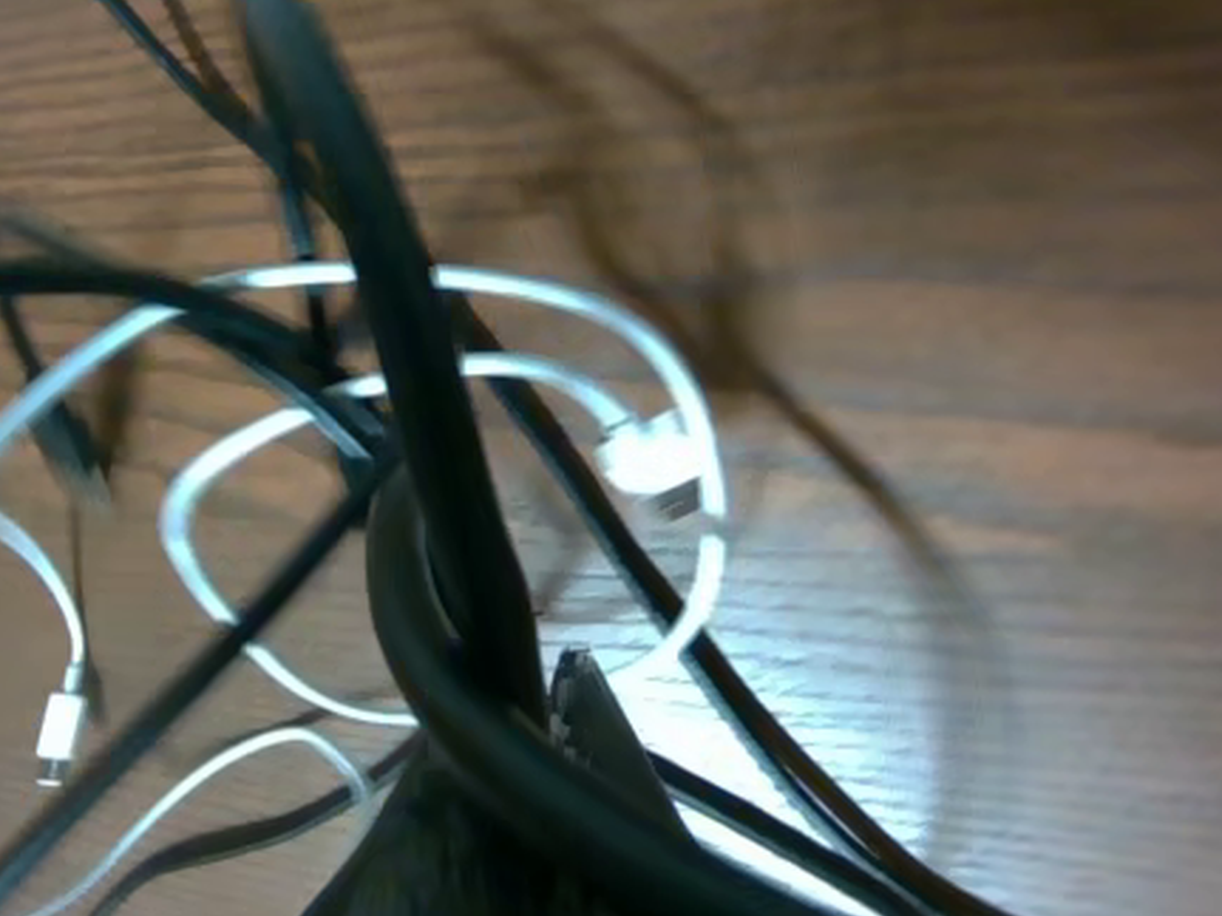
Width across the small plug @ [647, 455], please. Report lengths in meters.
I'd estimate 0.019 m.
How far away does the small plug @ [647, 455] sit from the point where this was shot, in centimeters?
19.7 cm from the camera.
